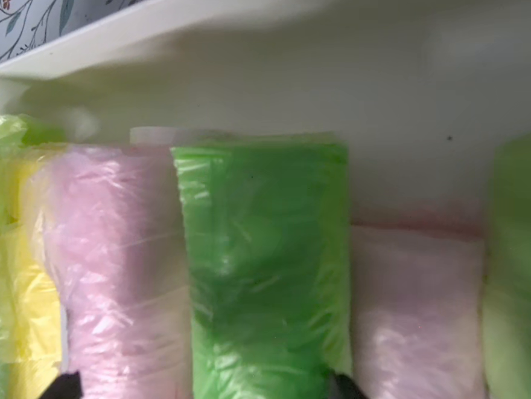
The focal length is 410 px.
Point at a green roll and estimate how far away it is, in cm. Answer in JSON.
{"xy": [262, 190], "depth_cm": 8.9}
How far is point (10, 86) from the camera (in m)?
0.211
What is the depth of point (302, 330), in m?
0.090
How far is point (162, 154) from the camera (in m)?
0.112
